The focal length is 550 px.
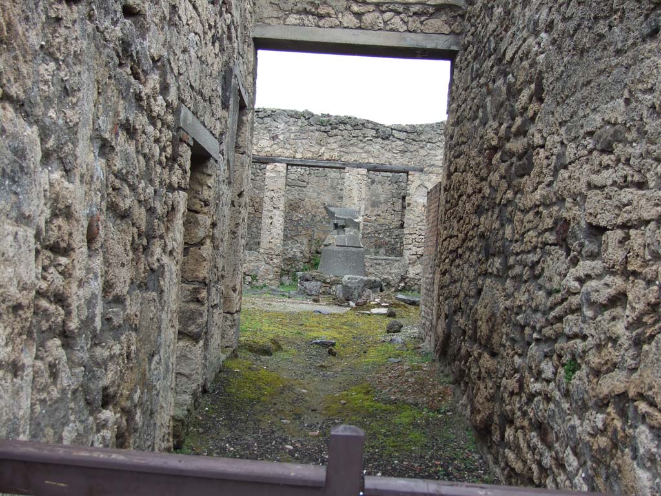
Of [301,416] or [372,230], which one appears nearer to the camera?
[301,416]

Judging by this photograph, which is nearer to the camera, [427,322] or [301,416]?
[301,416]

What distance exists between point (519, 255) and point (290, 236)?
15.0 meters

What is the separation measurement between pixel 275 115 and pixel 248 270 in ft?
13.3

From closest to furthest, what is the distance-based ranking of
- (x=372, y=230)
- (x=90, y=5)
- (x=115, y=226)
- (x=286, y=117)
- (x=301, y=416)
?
(x=90, y=5) < (x=115, y=226) < (x=301, y=416) < (x=286, y=117) < (x=372, y=230)

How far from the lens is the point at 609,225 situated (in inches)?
84.8

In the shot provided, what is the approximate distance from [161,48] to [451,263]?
3410mm

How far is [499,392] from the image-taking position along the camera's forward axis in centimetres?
340

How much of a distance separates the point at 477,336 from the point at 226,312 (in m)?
2.63

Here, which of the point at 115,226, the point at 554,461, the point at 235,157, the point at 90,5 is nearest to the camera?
the point at 90,5

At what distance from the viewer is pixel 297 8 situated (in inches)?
227

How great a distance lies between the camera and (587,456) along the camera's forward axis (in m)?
2.16

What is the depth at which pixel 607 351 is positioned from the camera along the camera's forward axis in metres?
2.05

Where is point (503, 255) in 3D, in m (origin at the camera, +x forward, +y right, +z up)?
(3.56, 1.13, -0.05)

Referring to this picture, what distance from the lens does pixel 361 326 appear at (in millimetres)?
8773

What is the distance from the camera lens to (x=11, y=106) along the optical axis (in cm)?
133

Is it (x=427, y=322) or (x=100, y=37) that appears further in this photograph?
(x=427, y=322)

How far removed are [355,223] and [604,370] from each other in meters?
12.0

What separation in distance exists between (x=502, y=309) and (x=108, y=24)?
266cm

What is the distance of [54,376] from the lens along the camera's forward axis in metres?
1.63

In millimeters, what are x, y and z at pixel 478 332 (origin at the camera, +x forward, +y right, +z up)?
(3926, 1060, -603)

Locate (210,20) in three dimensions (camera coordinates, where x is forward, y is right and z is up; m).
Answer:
(3.56, -0.78, 1.47)

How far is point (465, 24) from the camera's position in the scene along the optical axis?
5.45 metres
